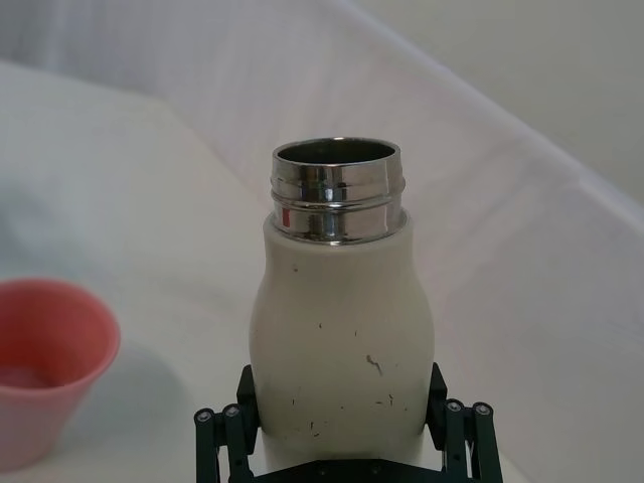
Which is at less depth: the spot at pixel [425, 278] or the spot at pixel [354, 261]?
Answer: The spot at pixel [354, 261].
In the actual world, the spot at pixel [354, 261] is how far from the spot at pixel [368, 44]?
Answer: ~46.7 cm.
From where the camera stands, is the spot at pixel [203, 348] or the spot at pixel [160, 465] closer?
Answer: The spot at pixel [160, 465].
